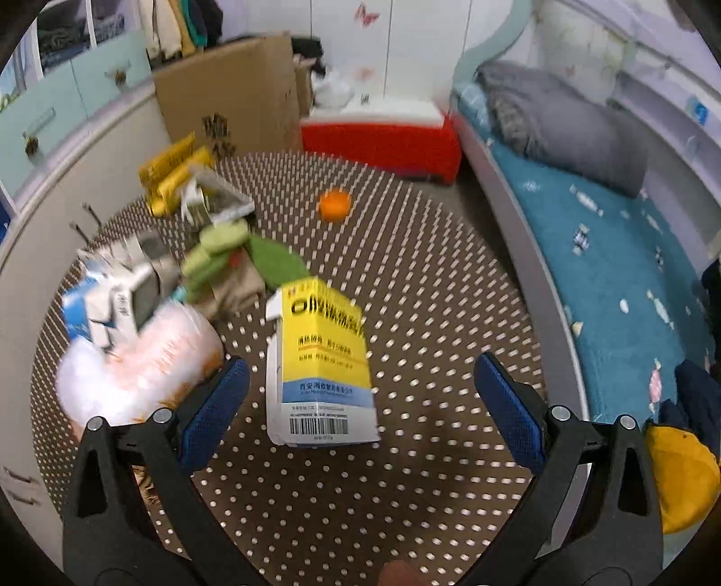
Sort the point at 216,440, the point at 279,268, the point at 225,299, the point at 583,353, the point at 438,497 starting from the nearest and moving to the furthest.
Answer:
the point at 216,440
the point at 438,497
the point at 225,299
the point at 279,268
the point at 583,353

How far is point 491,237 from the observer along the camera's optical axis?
121.3cm

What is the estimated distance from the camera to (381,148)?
122.5cm

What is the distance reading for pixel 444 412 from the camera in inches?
6.28

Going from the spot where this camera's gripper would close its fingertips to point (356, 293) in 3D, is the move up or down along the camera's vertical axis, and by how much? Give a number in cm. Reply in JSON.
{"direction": "up", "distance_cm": 2.5}

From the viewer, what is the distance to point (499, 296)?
0.210 meters

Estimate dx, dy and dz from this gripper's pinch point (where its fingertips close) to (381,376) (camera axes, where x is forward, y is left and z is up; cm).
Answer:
(4.7, -1.1, -2.8)

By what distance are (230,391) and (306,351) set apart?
51 mm

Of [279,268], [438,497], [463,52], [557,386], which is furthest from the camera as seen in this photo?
[463,52]

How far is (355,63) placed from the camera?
113.5cm

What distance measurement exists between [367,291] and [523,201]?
77.2 centimetres

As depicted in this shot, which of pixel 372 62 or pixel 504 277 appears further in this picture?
pixel 372 62

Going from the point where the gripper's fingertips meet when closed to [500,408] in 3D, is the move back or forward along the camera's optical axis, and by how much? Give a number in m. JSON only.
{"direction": "back", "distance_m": 0.047}

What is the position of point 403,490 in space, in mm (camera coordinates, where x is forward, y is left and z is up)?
(130, -25, -128)

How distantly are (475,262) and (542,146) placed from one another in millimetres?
942

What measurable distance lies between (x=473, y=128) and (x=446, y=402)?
125.8cm

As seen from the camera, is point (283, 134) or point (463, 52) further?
point (463, 52)

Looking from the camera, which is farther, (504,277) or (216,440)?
(504,277)

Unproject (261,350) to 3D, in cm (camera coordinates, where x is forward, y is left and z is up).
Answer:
(18.2, 7.1, -5.0)

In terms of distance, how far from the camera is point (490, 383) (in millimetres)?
93

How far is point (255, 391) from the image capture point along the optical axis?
165mm

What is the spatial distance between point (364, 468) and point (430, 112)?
141.8 centimetres

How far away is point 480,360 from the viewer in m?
0.102

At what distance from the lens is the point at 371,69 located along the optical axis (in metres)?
1.162

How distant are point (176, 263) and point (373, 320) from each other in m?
0.196

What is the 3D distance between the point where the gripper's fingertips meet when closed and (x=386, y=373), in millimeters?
56

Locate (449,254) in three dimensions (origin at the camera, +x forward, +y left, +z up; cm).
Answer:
(23.5, -7.6, 2.1)
